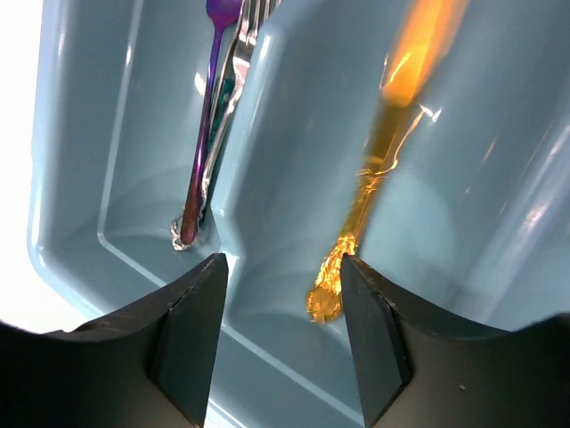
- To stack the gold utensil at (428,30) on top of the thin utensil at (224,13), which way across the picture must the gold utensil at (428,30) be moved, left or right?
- left
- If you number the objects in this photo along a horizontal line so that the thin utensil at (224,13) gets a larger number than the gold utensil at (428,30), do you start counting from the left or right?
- right
